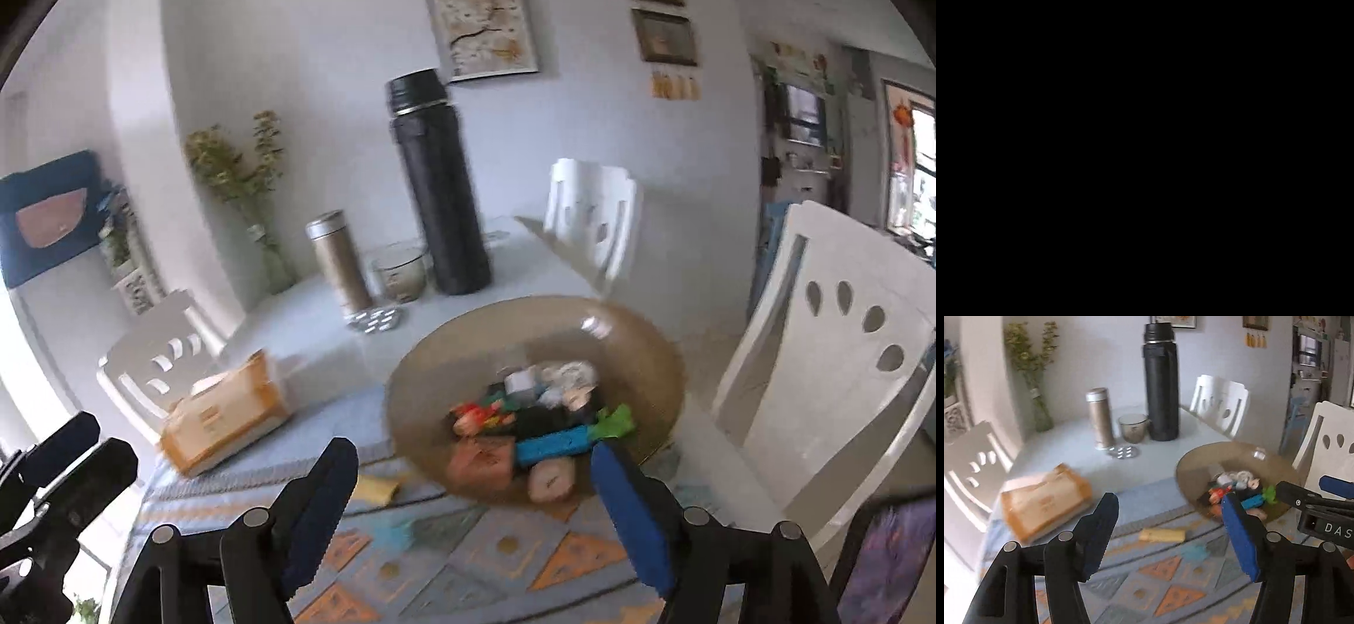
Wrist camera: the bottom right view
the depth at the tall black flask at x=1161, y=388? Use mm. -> about 606 mm
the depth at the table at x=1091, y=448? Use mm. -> about 672 mm
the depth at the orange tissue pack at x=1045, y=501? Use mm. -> about 329 mm
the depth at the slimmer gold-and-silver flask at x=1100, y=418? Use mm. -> about 614 mm
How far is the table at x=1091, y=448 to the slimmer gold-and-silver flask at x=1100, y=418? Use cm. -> about 12.3 cm
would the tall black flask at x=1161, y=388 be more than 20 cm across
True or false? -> false
